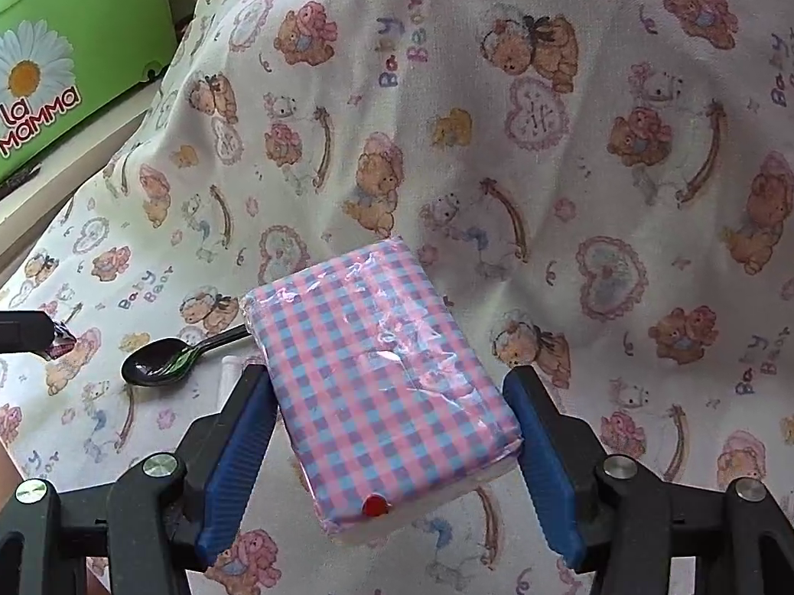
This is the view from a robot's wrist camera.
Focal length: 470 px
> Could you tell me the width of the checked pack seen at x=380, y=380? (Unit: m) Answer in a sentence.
The span of the checked pack seen at x=380, y=380 from edge to edge is 0.049 m.
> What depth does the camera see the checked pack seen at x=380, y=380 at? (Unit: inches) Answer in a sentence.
Relative to the camera, the checked pack seen at x=380, y=380 sits at a depth of 4.3 in.
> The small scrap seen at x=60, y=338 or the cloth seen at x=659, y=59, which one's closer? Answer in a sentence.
Looking at the cloth seen at x=659, y=59 and the small scrap seen at x=60, y=338, what sits nearer the lens is the cloth.
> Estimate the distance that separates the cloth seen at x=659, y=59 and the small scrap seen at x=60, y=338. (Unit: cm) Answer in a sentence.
The segment joining the cloth seen at x=659, y=59 and the small scrap seen at x=60, y=338 has a length of 27.5 cm.
